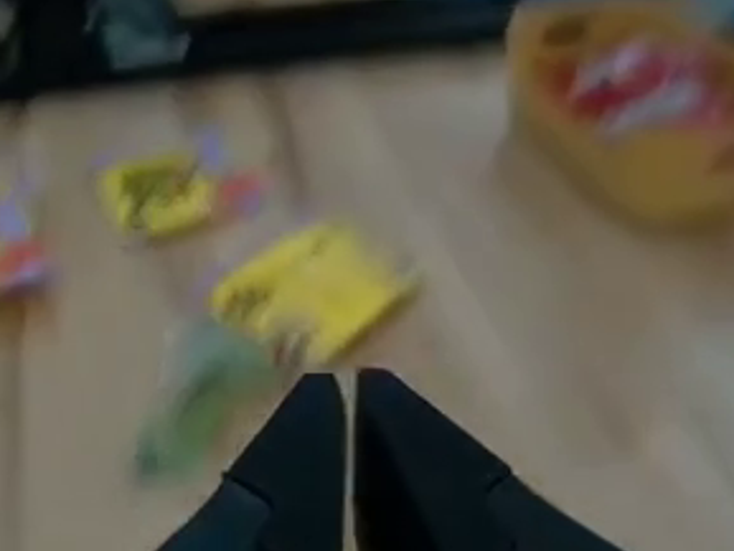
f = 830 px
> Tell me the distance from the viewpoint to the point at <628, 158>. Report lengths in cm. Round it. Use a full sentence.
Looking through the camera, the point at <628, 158> is about 43 cm away.
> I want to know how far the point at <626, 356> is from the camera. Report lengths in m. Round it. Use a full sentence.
The distance from the camera to the point at <626, 356> is 0.37 m.
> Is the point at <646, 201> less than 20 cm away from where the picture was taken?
no
